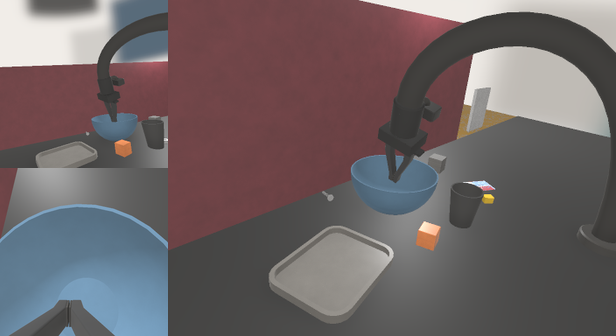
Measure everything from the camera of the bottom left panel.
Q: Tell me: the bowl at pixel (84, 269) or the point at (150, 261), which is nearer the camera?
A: That would be the point at (150, 261).
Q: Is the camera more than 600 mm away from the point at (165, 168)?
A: no
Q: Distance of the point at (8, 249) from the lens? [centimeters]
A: Close to 17.5 cm.
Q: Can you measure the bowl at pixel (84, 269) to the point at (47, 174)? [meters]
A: ~0.176 m
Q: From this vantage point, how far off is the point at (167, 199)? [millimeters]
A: 227 mm or so.
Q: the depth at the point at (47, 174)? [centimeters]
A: Around 28.3 cm.
